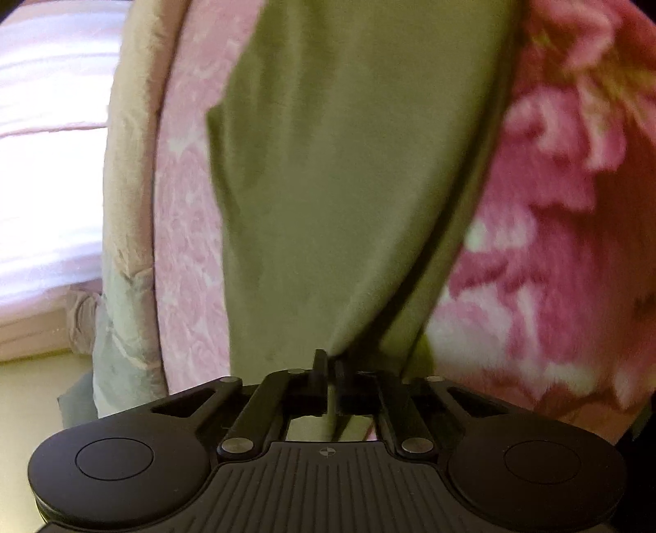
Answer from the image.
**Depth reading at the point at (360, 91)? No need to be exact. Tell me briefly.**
Along the camera's viewing axis, the point at (360, 91) is 12 cm out.

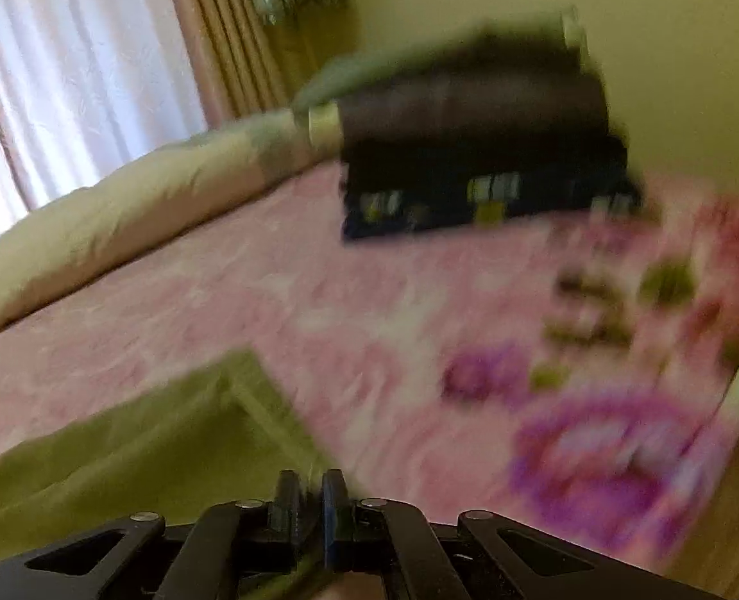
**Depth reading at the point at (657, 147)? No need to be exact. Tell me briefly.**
Along the camera's viewing axis, the point at (657, 147) is 121 cm out.

